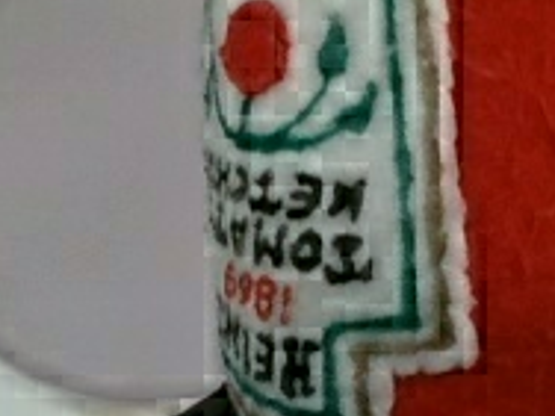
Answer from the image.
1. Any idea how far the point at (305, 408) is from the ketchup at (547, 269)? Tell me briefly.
Around 3.6 cm.
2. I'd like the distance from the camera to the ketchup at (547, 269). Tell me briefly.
11.8 cm or so.
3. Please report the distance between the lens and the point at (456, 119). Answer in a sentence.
That's 11.1 cm.
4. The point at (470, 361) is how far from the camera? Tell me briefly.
About 12.0 cm from the camera.
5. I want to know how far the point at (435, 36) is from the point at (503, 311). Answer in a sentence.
That's roughly 3.6 cm.
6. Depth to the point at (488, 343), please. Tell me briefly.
Estimated at 12.0 cm.
